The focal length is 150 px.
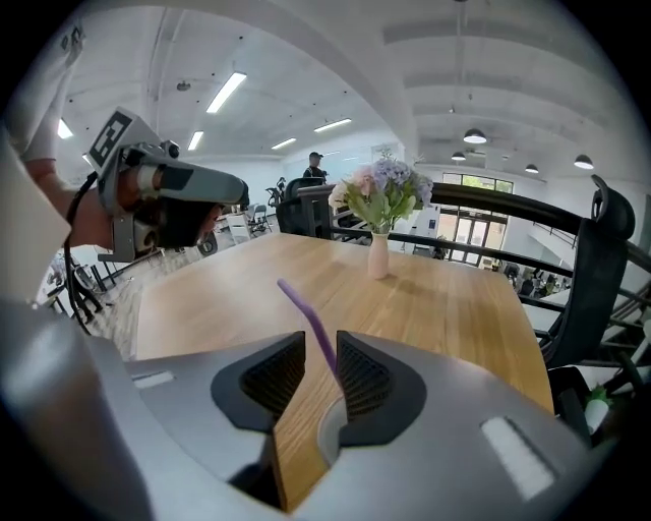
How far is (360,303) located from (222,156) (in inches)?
286.36

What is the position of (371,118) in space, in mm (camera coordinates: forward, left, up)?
(3813, -1539, 4505)

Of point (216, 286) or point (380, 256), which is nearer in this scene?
point (380, 256)

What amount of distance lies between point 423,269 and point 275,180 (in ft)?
24.206

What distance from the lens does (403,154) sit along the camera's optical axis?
13.166 ft

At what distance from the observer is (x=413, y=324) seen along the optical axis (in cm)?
27.1

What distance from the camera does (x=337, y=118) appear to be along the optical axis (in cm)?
425.6

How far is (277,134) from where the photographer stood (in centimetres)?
532.3

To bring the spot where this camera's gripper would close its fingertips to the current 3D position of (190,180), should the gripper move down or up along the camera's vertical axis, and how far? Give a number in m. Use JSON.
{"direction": "up", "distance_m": 0.120}

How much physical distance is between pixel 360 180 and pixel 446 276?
379mm

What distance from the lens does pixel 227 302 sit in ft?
1.248

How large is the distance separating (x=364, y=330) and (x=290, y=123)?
6793mm

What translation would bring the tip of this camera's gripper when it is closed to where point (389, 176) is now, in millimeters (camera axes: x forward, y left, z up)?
(147, -128, 205)

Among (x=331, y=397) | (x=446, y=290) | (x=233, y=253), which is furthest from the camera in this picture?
(x=233, y=253)

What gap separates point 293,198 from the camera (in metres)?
1.006

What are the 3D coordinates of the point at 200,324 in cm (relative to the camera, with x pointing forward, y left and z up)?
(30.5, 30.5, -16.3)

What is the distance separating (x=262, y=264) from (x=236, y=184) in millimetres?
504

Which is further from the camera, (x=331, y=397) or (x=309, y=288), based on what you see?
(x=309, y=288)

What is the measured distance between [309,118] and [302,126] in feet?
2.117

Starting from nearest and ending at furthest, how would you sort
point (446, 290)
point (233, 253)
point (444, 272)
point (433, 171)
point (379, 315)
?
1. point (379, 315)
2. point (446, 290)
3. point (444, 272)
4. point (233, 253)
5. point (433, 171)

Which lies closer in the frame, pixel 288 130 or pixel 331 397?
pixel 331 397

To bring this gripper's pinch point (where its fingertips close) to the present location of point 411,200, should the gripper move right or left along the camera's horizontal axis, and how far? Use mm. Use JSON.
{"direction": "right", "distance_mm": 181}

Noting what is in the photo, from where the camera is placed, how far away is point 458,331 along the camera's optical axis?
230 mm

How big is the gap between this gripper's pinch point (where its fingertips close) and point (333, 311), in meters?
0.236

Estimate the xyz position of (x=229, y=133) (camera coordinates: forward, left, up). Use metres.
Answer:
(4.351, 3.604, 4.764)

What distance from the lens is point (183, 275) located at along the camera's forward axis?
547mm

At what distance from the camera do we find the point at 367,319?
0.301 metres
